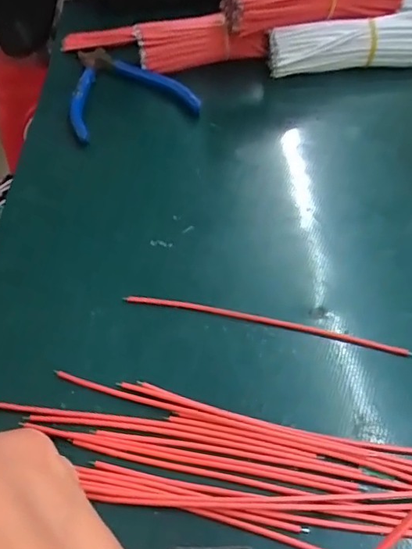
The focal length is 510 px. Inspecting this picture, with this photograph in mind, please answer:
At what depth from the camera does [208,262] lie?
0.29m

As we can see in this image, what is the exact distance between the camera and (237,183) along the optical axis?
35.0 cm

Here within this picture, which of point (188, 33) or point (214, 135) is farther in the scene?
point (188, 33)

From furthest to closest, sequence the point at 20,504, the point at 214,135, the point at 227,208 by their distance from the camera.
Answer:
the point at 214,135 → the point at 227,208 → the point at 20,504

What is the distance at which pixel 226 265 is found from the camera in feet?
0.96

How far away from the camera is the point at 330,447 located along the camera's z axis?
0.20 m

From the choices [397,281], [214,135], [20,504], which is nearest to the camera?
[20,504]

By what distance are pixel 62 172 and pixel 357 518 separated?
1.016ft

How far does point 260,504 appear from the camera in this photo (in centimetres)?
18.9

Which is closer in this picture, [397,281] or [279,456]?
[279,456]

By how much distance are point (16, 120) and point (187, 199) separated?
1188mm

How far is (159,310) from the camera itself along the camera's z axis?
0.27 meters

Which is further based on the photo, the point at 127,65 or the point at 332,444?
the point at 127,65

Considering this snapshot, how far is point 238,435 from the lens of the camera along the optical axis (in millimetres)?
210

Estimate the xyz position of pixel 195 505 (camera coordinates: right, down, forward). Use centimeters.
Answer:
(-0.4, 9.0, 18.9)

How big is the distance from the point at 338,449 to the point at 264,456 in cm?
3.0

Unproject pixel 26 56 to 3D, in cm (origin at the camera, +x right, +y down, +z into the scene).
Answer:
(-41.2, -49.5, 125.0)

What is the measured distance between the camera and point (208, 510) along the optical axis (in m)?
0.19

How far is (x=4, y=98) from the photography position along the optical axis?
4.491 feet

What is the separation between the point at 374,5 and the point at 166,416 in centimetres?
39.7

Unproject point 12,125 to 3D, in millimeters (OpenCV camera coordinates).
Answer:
(-503, -380, 1388)

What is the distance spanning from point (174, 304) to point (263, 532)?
123mm
